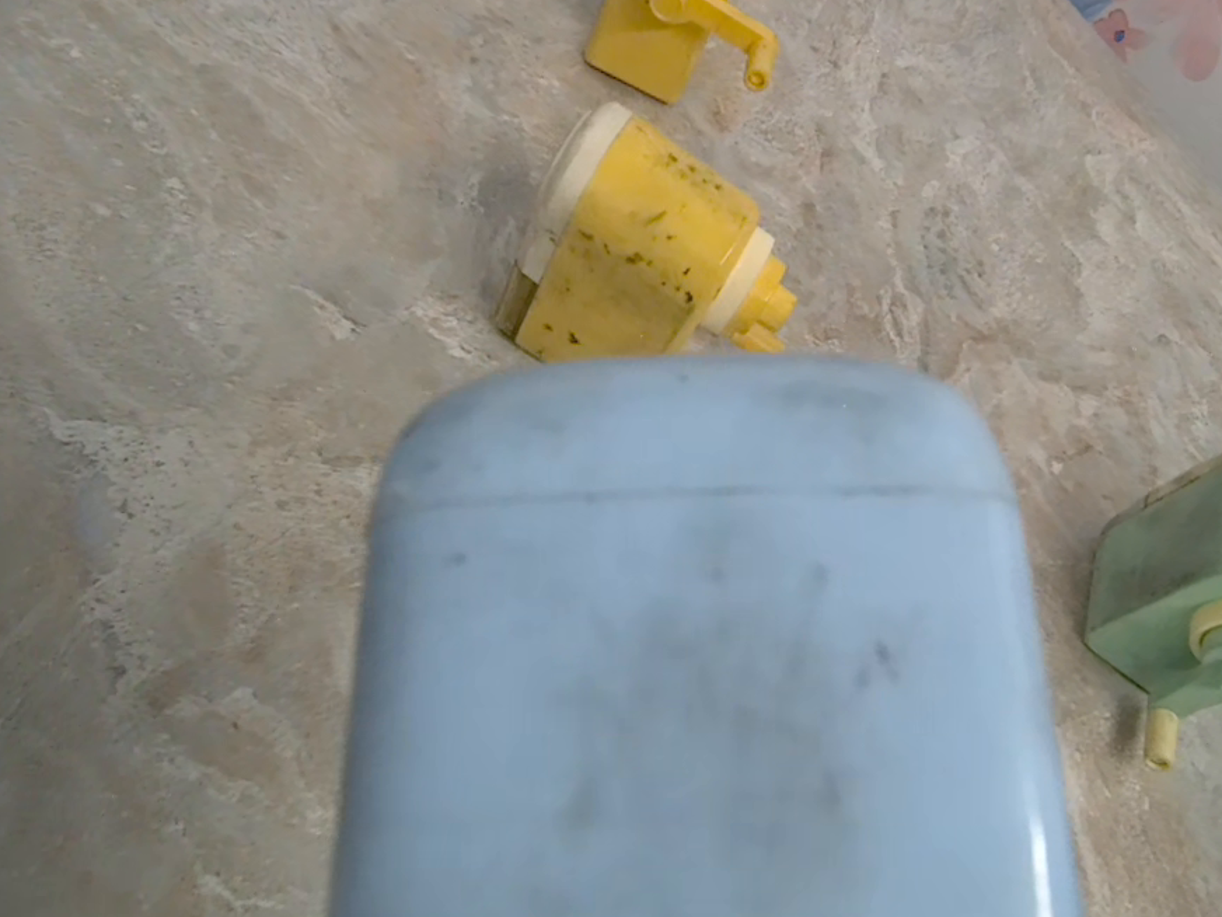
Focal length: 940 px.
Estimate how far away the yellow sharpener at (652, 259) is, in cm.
29.6
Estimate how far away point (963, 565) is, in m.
0.072
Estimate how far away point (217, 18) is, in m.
0.356
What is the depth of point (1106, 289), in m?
0.521
